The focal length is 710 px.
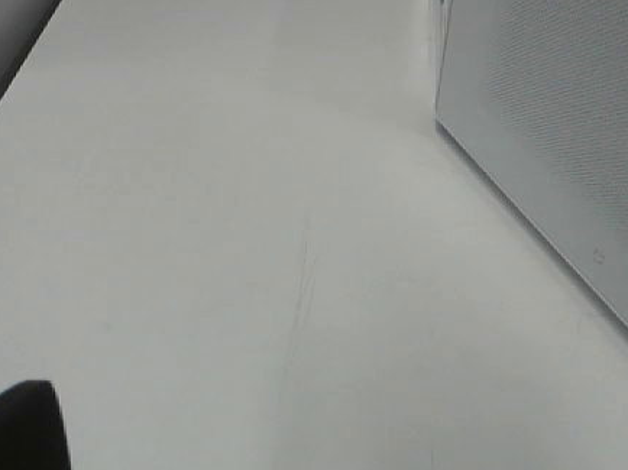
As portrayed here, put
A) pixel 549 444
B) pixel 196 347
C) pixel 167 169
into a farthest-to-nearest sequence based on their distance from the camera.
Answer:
pixel 167 169 → pixel 196 347 → pixel 549 444

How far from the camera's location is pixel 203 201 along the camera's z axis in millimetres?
520

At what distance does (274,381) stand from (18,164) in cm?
27.9

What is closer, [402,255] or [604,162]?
[604,162]

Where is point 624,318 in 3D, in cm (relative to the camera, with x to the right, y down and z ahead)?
(19.0, 5.1, 42.7)

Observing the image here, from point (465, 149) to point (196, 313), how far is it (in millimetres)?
242

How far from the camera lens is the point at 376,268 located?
470 millimetres

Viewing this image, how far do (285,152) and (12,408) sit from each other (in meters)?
0.45

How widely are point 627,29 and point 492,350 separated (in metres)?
0.19

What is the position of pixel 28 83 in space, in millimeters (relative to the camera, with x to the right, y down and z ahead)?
(-240, -128, 626)

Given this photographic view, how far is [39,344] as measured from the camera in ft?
1.46

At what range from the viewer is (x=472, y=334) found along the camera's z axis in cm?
43.1

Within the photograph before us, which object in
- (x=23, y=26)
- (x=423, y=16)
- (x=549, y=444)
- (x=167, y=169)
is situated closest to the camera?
(x=549, y=444)

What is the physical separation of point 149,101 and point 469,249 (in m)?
0.29

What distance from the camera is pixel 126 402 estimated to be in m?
0.41

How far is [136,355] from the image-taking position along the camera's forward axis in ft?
1.43

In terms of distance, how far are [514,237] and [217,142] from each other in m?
0.24

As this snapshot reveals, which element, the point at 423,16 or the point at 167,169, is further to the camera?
the point at 423,16

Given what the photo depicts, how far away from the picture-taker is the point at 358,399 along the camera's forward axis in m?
0.41

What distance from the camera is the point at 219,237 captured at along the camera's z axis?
1.626 ft

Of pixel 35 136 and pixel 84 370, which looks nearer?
pixel 84 370

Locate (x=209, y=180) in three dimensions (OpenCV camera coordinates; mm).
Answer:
(-77, -41, 535)

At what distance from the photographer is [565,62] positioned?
410 mm
